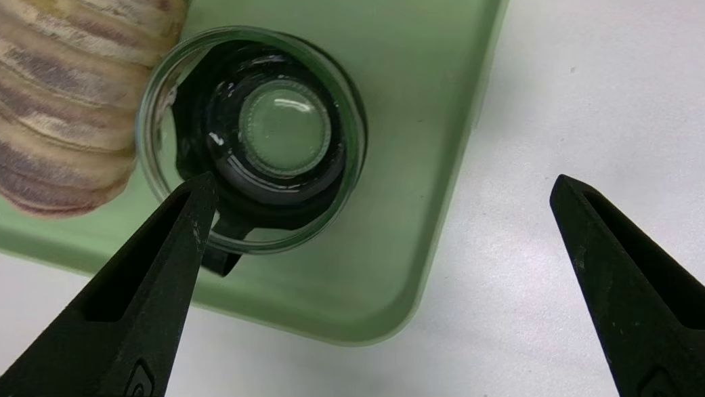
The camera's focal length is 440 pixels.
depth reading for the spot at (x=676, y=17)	16.0 cm
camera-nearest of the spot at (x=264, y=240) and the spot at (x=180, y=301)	the spot at (x=180, y=301)
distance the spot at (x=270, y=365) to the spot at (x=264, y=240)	10.2 cm
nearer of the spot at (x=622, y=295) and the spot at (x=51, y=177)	the spot at (x=622, y=295)
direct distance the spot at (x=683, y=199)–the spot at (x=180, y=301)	19.1 cm
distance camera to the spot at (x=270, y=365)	23.1 cm
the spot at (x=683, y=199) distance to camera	17.7 cm
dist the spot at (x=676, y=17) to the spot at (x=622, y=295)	12.9 cm
